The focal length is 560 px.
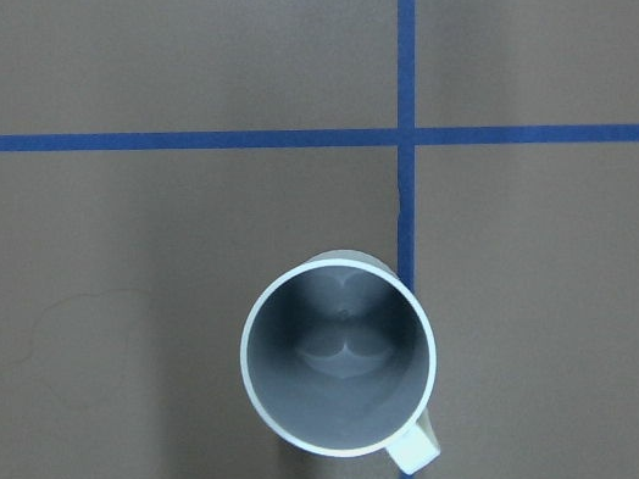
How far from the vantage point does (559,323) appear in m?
0.33

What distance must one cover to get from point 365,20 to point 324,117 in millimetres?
62

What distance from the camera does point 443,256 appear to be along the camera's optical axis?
33.3 cm

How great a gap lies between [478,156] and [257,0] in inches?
6.31

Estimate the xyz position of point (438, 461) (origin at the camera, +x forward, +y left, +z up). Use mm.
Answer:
(341, -71, -132)

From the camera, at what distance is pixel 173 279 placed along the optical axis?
1.134ft

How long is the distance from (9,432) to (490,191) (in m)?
0.33

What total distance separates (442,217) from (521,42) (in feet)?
0.37

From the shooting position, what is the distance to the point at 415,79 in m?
0.33

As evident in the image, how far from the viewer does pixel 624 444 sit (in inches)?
13.08

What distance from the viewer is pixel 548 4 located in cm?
31.9

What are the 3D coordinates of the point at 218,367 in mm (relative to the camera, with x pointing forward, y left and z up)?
(347, 61, -78)

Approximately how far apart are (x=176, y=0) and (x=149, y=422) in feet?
0.84

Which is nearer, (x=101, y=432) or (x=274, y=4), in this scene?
(x=274, y=4)

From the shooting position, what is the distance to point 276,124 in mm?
335

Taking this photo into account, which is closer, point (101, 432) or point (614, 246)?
point (614, 246)

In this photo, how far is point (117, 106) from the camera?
0.34 m

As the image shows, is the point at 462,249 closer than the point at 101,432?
Yes

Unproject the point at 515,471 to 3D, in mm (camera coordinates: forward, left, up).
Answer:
(338, -116, -137)

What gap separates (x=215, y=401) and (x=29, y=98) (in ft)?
0.71

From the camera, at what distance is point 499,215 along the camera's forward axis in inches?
12.96
